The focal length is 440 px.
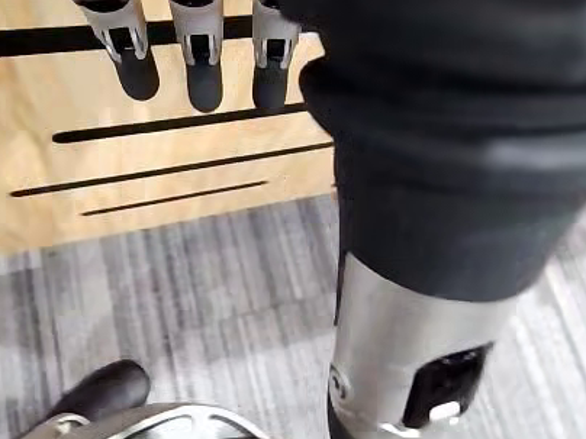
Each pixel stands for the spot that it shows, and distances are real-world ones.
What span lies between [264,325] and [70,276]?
0.951ft

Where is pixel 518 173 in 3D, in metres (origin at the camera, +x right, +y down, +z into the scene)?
(0.031, -0.007, 0.065)

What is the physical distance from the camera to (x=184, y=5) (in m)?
0.122

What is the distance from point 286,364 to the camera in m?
0.662

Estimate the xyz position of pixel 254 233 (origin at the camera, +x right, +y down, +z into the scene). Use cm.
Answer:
(-6.3, 2.3, 70.4)

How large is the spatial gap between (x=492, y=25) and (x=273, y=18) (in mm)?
96

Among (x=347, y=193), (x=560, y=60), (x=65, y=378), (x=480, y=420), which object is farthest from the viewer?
(x=480, y=420)

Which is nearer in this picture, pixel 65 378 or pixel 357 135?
pixel 357 135

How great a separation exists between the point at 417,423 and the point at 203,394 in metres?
0.550

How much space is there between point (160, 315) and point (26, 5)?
1.664 ft

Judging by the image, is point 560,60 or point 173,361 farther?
point 173,361

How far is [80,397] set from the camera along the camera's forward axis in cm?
53.7

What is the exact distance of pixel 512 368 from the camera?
2.495 ft

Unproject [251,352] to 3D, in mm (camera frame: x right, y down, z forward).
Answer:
(-62, 196, 646)

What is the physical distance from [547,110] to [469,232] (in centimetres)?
2.1

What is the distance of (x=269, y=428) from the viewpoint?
626 millimetres

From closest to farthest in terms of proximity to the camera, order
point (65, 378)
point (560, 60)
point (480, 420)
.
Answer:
1. point (560, 60)
2. point (65, 378)
3. point (480, 420)

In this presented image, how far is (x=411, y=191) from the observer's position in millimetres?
72

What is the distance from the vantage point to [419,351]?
0.092 metres

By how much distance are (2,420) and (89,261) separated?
219 mm

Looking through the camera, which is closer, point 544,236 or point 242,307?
point 544,236

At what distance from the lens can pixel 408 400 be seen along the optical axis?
105 mm

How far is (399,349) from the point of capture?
93mm
